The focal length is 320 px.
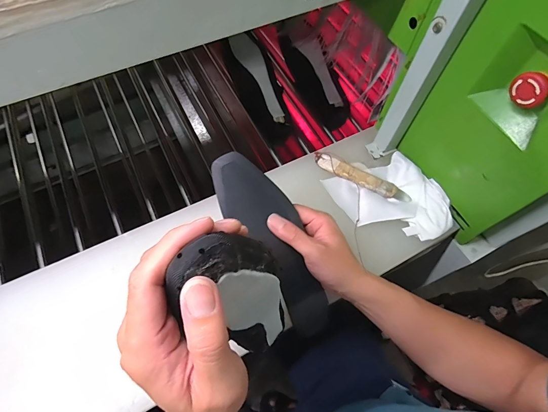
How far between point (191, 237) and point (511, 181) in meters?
0.42

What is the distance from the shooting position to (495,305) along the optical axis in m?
0.69

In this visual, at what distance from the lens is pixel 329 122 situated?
0.68 m

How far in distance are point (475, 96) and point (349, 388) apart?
466mm

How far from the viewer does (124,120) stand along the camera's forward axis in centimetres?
90.7

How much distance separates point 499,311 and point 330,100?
0.57 m

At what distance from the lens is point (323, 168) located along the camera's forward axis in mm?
545

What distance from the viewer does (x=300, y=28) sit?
664 mm

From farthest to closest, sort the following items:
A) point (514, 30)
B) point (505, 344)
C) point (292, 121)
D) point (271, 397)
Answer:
1. point (271, 397)
2. point (292, 121)
3. point (505, 344)
4. point (514, 30)

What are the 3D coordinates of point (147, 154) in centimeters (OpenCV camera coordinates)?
(-34.0, -13.8, 84.5)

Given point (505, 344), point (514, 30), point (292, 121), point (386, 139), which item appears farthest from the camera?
point (292, 121)

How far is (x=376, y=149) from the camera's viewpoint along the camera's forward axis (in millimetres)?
572

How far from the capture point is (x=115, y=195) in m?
0.78

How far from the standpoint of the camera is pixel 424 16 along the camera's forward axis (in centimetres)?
41.5

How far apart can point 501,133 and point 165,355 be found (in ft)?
1.43

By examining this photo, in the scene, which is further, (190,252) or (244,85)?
(244,85)

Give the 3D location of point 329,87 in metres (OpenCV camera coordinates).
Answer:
(0.116, -0.248, 0.660)

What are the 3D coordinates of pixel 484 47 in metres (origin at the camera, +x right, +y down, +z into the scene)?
(0.247, -0.184, 0.369)

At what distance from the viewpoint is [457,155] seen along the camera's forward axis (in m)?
0.47

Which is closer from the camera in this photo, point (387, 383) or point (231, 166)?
point (231, 166)

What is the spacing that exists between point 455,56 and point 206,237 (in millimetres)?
405

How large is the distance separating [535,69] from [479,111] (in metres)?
0.07

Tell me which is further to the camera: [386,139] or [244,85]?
[244,85]
